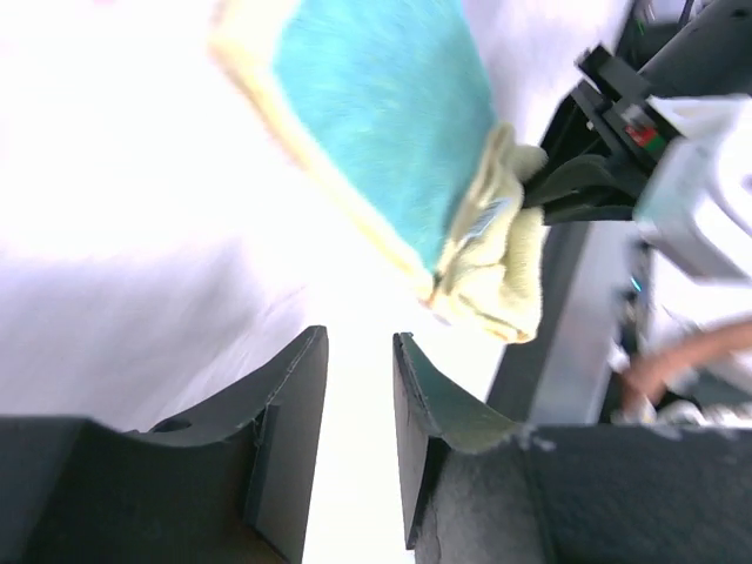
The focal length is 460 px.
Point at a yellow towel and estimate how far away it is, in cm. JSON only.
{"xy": [489, 264], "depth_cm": 26.8}
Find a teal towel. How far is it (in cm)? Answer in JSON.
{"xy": [384, 81], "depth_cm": 21.0}
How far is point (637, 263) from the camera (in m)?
0.920
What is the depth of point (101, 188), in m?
0.124
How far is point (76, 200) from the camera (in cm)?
11.9
